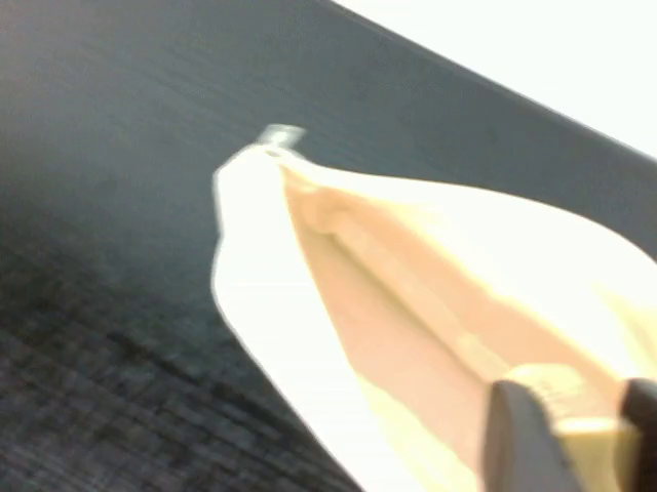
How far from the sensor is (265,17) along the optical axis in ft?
0.87

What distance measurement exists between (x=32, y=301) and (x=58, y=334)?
0.01 meters

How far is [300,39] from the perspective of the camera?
266 millimetres

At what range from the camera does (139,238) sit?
23.0cm

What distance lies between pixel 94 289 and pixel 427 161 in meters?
0.14

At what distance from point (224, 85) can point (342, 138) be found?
2.09 inches

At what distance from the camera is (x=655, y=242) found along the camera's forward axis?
265mm

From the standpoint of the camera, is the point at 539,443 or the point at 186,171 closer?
the point at 539,443

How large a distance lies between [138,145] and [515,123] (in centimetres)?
16.2

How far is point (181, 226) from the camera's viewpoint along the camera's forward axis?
233 mm

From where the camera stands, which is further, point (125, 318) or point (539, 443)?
point (125, 318)

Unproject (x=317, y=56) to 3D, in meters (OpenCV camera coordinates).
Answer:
(-0.001, -0.084, 0.266)

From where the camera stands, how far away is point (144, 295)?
0.23m

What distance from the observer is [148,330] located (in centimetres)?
22.3

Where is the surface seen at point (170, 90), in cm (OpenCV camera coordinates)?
(-6.0, -6.6, 25.0)

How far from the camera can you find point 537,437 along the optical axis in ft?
0.29

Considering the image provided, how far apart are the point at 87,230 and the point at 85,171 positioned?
24 millimetres

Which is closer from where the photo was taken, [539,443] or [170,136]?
[539,443]

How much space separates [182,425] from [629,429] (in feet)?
0.49

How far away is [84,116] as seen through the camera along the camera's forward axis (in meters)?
0.24

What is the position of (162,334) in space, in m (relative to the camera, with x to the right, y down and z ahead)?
(-0.056, 0.029, 0.222)
